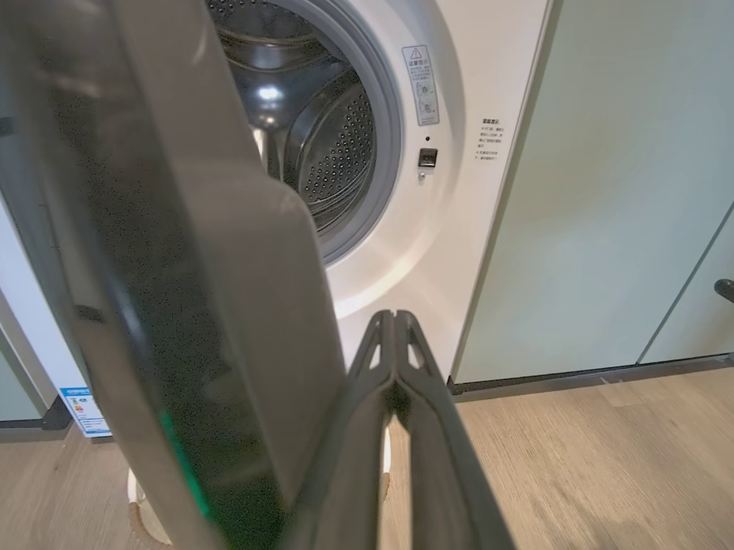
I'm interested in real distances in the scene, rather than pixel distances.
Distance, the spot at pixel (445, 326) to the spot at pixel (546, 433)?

13.0 inches.

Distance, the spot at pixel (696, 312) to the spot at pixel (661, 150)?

16.1 inches.

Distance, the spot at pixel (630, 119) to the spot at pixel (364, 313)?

16.4 inches.

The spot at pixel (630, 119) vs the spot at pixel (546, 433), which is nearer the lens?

The spot at pixel (630, 119).

